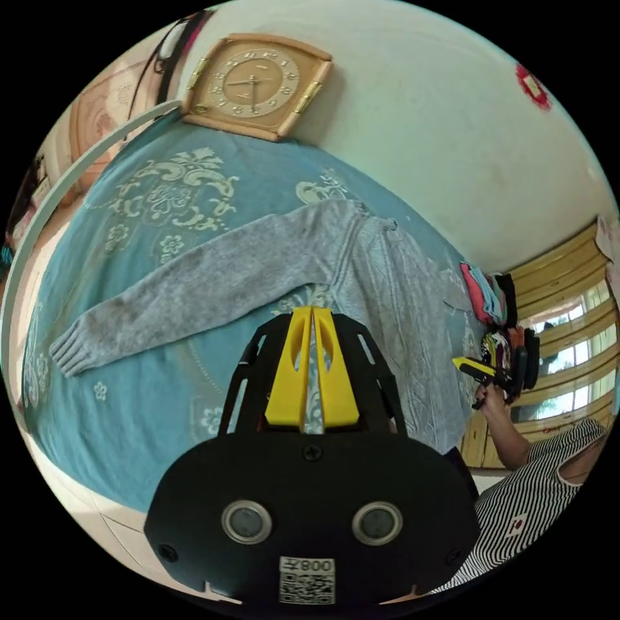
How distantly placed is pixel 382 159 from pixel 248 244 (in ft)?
3.302

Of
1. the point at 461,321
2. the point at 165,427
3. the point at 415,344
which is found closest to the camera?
the point at 165,427

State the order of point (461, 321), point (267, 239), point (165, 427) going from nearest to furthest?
point (165, 427) → point (267, 239) → point (461, 321)

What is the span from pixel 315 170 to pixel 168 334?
0.828m

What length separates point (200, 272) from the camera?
34.7cm

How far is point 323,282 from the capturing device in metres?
0.484

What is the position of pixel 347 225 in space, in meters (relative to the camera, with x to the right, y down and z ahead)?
(0.126, -0.323, 0.596)

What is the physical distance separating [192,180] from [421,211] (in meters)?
1.457

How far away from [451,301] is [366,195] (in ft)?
2.659

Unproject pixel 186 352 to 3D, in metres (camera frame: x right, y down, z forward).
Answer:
(-0.246, 0.072, 0.300)

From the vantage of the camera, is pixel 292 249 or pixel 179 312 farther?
pixel 292 249

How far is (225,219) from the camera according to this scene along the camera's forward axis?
41.5 cm

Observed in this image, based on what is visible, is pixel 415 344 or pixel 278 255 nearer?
pixel 278 255

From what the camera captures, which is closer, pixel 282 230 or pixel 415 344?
pixel 282 230

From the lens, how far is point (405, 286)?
2.164ft

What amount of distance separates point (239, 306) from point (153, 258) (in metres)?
0.243

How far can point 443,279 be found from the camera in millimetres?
964

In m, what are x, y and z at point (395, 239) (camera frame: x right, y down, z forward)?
(0.385, -0.351, 0.742)

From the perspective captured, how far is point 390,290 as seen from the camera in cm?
60.4

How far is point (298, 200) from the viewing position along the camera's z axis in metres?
0.553

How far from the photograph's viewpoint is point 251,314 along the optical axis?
1.268ft

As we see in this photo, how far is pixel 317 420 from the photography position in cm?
36.5

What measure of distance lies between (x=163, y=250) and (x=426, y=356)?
917 mm
